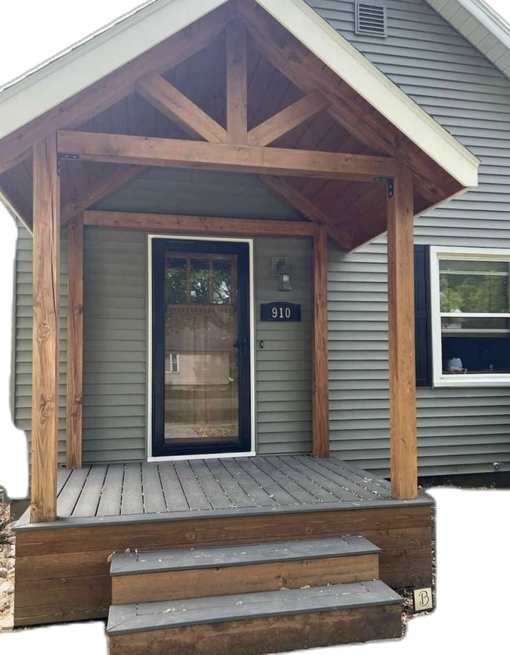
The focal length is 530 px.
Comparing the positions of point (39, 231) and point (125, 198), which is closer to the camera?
point (39, 231)

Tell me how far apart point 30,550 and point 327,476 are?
2.10 metres

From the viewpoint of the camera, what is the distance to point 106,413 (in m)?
4.49

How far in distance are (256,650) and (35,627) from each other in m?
1.17

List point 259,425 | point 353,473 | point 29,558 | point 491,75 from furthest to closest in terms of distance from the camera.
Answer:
1. point 491,75
2. point 259,425
3. point 353,473
4. point 29,558

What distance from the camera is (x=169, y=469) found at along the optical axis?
4.17m

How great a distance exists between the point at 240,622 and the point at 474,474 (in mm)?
3871

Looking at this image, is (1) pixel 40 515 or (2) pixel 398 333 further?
(2) pixel 398 333

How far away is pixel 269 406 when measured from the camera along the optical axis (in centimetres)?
481

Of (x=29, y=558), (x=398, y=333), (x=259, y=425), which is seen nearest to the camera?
(x=29, y=558)

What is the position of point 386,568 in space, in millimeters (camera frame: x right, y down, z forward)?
(781, 1433, 3149)

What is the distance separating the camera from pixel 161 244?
15.2 feet

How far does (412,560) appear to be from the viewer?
319 cm

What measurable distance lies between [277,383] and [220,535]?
2075 mm

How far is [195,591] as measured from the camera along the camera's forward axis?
104 inches

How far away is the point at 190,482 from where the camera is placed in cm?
372

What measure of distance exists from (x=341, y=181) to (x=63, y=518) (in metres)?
3.11

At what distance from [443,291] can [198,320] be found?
2.62 metres

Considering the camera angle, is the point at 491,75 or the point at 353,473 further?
the point at 491,75

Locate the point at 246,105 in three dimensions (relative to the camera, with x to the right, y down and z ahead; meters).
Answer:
(-0.05, -1.30, 3.09)

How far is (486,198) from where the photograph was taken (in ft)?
18.5

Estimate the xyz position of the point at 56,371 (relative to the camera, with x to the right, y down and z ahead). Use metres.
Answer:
(-1.07, 0.24, 2.84)

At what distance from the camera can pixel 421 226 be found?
542cm
